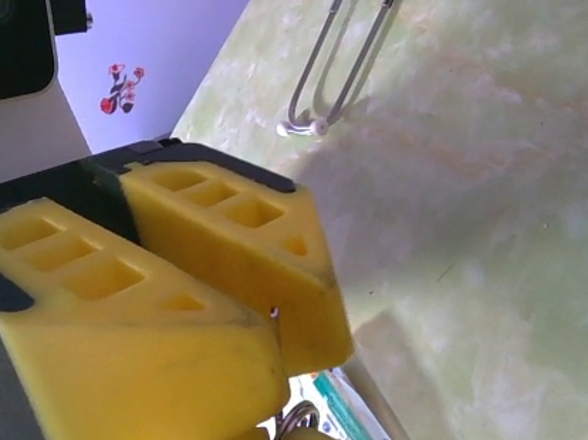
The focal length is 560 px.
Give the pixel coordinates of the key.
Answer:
(301, 416)

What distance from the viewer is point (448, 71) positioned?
0.336 m

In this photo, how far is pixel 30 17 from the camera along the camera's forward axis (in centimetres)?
12.6

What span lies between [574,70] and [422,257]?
0.381 ft

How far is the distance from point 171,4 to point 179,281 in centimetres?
63.1

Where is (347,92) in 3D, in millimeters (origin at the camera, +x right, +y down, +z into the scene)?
(38, -91, 404)

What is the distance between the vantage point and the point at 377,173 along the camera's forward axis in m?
0.351

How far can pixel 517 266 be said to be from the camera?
0.840 ft

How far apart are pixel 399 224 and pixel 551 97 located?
10.1 centimetres

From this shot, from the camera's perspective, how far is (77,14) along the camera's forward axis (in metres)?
0.138

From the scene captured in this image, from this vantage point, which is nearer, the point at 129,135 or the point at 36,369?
the point at 36,369

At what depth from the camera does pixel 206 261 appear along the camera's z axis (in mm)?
106

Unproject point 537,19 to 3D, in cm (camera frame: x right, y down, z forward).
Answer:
(12.8, -10.6, 30.0)

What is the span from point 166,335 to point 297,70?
1.397ft

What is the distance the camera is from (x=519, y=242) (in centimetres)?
26.0

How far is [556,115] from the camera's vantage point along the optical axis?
0.887 ft

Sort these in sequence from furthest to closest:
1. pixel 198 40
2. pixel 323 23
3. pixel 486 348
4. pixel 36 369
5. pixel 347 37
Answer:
pixel 198 40
pixel 323 23
pixel 347 37
pixel 486 348
pixel 36 369

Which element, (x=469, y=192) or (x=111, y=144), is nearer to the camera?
(x=469, y=192)

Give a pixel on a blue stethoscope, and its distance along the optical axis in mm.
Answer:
[357, 27], 428 mm
